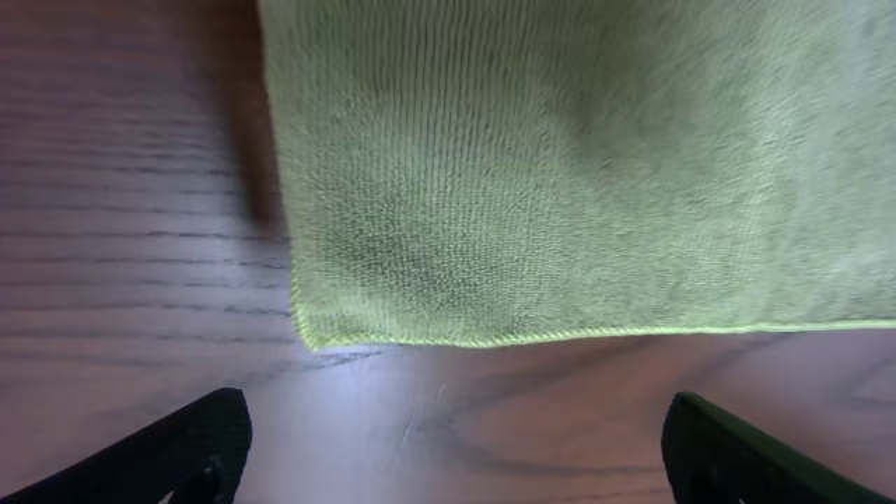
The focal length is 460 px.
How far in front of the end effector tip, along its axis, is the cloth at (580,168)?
6.5 cm
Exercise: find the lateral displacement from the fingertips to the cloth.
4.0 cm right
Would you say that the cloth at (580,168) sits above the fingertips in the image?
yes
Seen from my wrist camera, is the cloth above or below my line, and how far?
3.4 cm up
